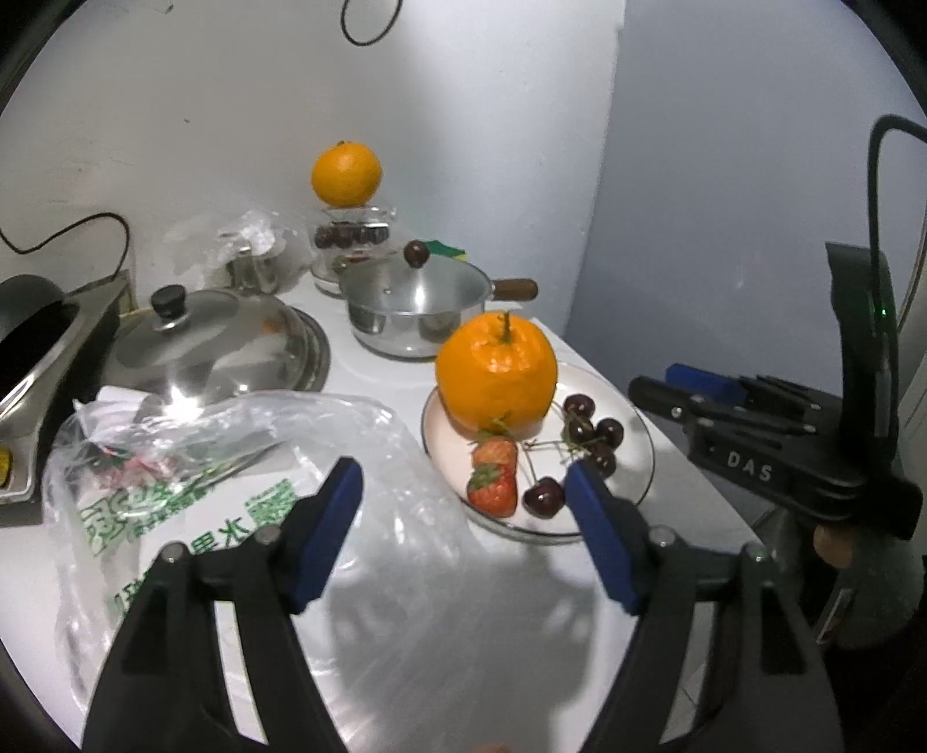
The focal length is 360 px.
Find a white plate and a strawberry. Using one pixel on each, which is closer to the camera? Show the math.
White plate: at (449, 448), depth ≈ 26.4 cm
Strawberry: at (491, 487), depth ≈ 20.2 cm
Comparison: 20.2 < 26.4
Closer to the camera: strawberry
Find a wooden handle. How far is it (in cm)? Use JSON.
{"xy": [519, 288], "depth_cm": 41.1}
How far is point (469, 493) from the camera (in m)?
0.208
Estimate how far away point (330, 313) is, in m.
0.439
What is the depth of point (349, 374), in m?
0.344
